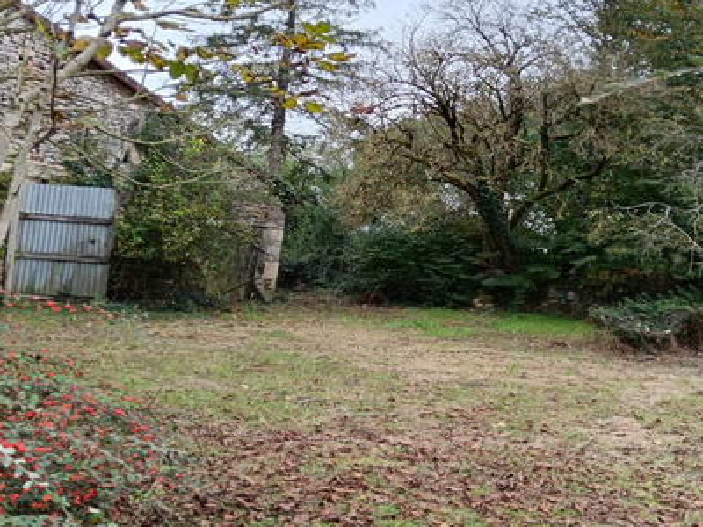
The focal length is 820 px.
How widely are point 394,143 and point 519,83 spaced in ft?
7.54

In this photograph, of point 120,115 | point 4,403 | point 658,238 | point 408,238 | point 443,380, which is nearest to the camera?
point 4,403

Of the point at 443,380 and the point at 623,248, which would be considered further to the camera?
the point at 623,248

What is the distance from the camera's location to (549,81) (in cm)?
1224

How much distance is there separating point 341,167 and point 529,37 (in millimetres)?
5229

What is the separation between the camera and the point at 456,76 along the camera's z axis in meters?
12.8

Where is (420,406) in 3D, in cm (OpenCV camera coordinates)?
(52, 105, 610)

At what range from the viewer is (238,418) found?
18.0 ft

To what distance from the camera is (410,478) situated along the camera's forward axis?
4.34 metres

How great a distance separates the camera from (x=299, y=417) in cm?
561

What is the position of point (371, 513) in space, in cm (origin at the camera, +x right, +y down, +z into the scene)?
(10, 114, 384)

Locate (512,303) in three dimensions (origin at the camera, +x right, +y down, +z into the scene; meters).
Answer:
(2.87, 0.70, 14.51)

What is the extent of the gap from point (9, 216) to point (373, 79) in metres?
10.3

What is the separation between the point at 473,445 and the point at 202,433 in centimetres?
163

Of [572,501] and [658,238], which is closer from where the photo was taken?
[572,501]

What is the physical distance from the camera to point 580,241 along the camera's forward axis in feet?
45.9

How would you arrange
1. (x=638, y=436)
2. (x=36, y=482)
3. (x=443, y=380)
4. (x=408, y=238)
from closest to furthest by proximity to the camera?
(x=36, y=482) → (x=638, y=436) → (x=443, y=380) → (x=408, y=238)

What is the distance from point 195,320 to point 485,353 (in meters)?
3.96

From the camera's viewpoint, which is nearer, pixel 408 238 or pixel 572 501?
pixel 572 501

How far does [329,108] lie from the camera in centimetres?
1398

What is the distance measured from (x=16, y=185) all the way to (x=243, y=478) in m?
1.78

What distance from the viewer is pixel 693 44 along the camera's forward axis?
1372 centimetres

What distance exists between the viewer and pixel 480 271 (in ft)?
49.8
